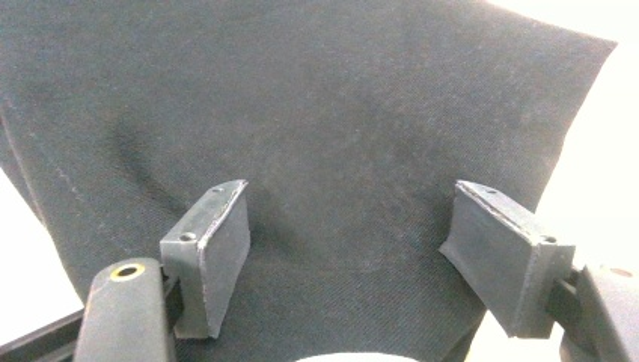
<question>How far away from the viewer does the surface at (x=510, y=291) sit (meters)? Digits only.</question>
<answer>0.074</answer>
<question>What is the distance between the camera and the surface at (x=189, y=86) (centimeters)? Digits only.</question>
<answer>16.6</answer>
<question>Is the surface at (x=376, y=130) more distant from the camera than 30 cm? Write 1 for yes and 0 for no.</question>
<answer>0</answer>
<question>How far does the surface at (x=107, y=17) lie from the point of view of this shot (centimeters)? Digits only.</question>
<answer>18.5</answer>
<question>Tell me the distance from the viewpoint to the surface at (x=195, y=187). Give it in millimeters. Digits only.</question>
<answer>130</answer>
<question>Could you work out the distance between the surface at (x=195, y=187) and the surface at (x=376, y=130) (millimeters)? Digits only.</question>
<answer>83</answer>
